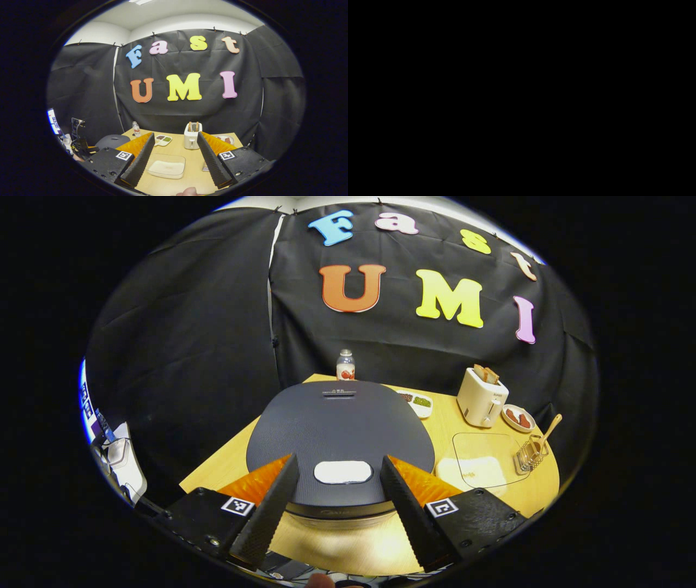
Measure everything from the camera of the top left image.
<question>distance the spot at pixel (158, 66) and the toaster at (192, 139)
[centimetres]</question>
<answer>87.6 cm</answer>
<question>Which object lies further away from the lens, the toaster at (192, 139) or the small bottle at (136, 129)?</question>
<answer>the small bottle</answer>
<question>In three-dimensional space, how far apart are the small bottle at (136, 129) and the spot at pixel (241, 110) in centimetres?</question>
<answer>106.0 cm</answer>
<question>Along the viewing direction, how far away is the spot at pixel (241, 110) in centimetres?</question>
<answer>71.0 cm</answer>
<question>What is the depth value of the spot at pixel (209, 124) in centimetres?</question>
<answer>81.6 cm</answer>
